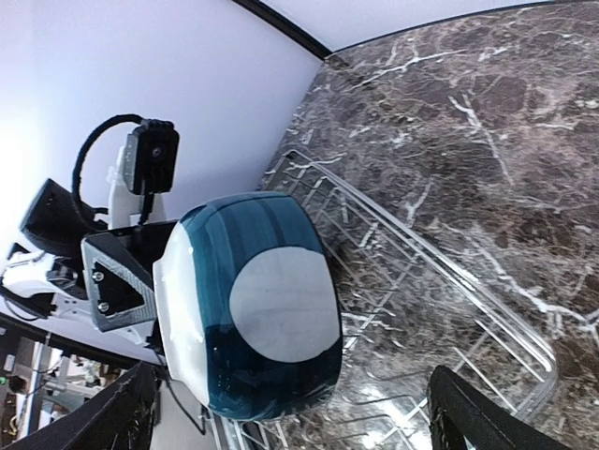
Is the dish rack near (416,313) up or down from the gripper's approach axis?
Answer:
down
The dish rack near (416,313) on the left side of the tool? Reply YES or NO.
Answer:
NO
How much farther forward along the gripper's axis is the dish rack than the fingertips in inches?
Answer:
6.8 in
